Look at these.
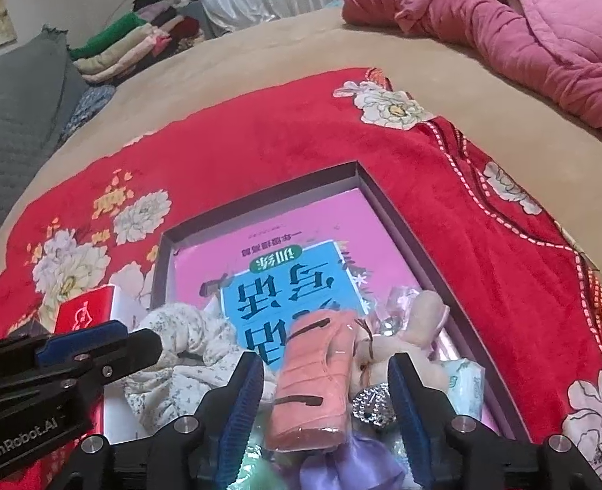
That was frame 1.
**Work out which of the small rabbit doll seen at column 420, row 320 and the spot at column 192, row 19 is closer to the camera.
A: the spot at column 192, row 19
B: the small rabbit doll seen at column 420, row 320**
B

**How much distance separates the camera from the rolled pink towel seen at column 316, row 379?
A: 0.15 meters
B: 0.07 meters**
A

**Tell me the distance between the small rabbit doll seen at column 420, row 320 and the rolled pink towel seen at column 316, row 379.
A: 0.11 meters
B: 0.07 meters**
B

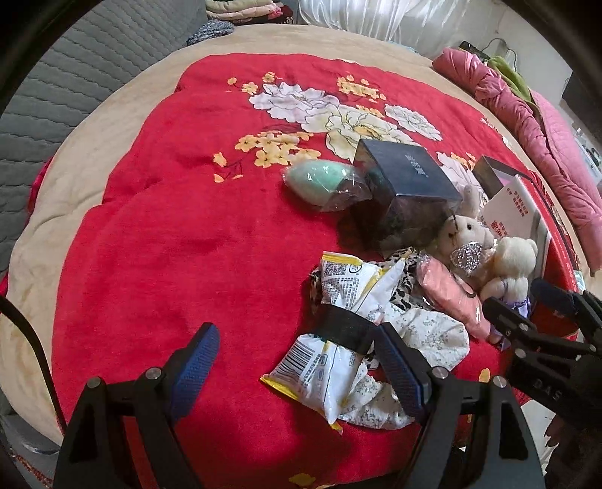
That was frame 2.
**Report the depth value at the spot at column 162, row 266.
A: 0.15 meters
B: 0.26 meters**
A

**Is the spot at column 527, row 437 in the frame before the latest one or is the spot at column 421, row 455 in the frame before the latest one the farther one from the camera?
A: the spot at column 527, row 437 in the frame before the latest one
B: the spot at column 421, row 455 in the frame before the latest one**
A

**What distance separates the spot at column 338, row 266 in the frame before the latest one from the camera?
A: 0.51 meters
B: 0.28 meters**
B

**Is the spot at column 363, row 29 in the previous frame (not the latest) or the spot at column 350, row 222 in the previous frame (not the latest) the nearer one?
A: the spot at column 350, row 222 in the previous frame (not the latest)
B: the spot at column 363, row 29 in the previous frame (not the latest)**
A

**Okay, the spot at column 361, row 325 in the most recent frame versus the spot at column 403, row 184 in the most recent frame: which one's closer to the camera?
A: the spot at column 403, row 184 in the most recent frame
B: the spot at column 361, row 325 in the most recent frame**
B

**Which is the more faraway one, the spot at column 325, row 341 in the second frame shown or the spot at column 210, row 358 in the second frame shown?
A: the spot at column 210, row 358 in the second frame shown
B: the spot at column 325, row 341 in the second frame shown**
B

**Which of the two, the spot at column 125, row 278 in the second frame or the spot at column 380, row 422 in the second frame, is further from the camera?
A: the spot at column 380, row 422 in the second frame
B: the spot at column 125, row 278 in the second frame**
B

